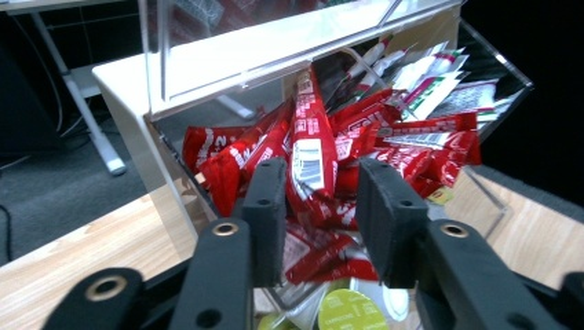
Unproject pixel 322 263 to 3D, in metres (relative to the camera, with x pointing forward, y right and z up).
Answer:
(0.110, 0.011, -0.036)

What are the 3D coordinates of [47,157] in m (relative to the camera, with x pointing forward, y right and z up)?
(1.532, -1.265, 0.042)

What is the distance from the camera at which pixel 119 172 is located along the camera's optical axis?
1.423 m

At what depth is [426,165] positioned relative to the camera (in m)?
0.134

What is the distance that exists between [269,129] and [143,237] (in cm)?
30.6

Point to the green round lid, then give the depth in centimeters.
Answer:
(351,310), 21.7 centimeters

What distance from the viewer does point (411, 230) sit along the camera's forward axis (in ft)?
0.241

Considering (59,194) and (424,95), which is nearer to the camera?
(424,95)

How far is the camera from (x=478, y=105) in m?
0.208

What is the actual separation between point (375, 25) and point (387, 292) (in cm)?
19.3

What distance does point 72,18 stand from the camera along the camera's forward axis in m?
1.429

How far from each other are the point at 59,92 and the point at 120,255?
1.659 metres

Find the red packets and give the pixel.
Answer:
[324, 158]

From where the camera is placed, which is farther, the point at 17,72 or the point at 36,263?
the point at 17,72

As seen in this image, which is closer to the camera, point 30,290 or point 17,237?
point 30,290

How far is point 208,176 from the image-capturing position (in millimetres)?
113

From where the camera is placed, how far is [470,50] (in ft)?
0.825

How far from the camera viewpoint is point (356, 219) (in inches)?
3.85
